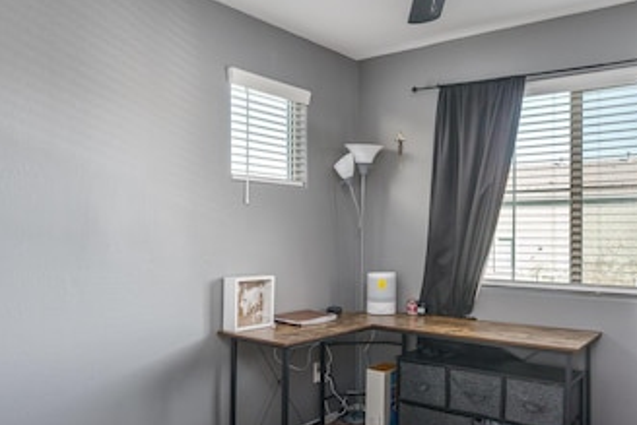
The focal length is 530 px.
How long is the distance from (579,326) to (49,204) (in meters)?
2.73

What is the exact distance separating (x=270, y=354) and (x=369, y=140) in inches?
66.0

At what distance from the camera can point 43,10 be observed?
2453 mm

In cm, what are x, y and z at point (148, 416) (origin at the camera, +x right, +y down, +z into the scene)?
(-82, 101, 272)

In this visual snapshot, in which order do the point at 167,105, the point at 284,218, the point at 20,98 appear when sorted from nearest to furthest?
the point at 20,98, the point at 167,105, the point at 284,218

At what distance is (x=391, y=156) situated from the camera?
3.78m

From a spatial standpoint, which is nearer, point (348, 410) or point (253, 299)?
point (253, 299)

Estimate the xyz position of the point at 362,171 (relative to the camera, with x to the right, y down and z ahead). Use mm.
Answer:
(317, -275, 3672)

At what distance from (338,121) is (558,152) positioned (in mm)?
1525

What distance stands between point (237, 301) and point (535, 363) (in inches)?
69.0

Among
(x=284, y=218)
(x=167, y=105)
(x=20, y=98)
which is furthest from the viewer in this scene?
(x=284, y=218)

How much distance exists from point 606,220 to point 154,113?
250 cm

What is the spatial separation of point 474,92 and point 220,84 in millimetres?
1530

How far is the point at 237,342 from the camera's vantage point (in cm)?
305

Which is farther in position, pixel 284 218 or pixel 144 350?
pixel 284 218

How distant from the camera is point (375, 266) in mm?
3834

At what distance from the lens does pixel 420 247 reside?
11.8 ft

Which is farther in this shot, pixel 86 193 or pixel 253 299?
pixel 253 299

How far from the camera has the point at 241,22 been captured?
127 inches

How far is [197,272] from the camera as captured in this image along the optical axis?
9.74 ft

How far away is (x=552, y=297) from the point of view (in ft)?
9.77

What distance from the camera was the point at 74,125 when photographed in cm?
253

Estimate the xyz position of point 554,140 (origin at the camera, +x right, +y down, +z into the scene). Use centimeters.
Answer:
(143, -43, 309)
